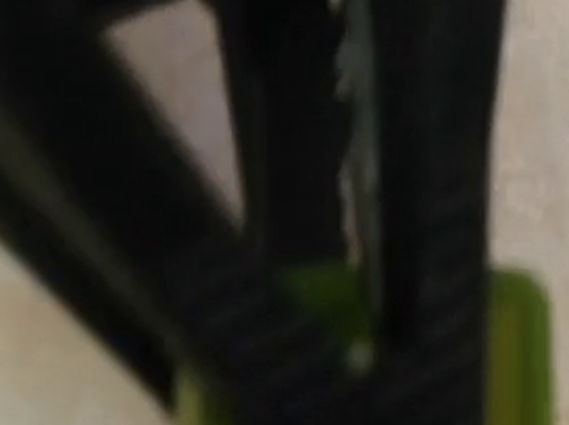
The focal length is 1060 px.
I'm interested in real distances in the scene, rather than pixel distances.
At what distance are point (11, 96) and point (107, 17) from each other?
4.8 centimetres

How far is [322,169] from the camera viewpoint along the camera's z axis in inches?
5.22

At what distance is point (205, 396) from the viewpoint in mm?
101

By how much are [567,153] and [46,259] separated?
29.7 cm

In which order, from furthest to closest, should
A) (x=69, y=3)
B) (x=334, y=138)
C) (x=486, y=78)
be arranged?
(x=334, y=138), (x=486, y=78), (x=69, y=3)

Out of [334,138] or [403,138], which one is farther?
[334,138]

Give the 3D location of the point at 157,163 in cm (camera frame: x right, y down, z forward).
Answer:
(-1.0, -0.4, 8.5)

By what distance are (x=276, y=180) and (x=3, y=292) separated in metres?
0.136

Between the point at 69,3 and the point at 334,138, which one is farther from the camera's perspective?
the point at 334,138

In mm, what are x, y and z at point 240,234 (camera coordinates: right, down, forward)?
(-4, 2, 89)

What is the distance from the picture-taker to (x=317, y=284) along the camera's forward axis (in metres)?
0.111

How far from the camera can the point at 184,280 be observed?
0.087m

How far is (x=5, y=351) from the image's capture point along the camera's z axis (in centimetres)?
24.4

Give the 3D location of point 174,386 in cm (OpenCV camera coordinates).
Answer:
(-1.2, 1.9, 11.7)

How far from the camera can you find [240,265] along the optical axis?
8.9cm

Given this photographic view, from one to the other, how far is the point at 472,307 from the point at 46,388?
16.6 centimetres

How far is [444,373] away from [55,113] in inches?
1.75

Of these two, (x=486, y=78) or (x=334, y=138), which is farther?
(x=334, y=138)

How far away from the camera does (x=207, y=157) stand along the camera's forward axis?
294mm

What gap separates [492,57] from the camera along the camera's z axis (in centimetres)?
9.9

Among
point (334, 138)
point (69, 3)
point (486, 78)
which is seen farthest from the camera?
point (334, 138)

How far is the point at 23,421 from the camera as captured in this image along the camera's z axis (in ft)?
0.788
